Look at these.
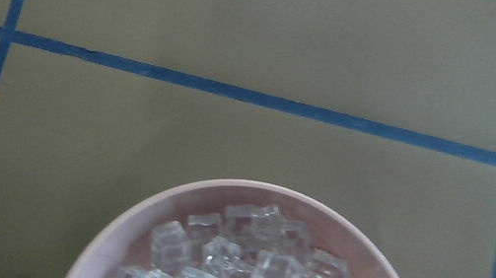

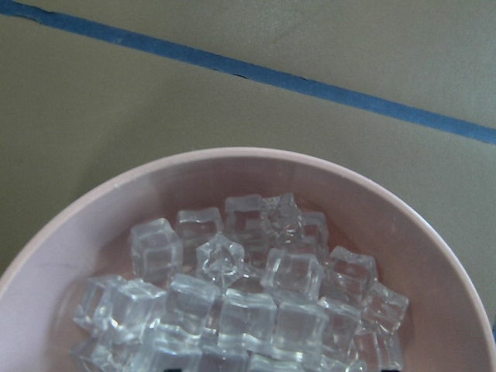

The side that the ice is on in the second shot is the left.
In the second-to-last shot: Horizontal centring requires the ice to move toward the right.
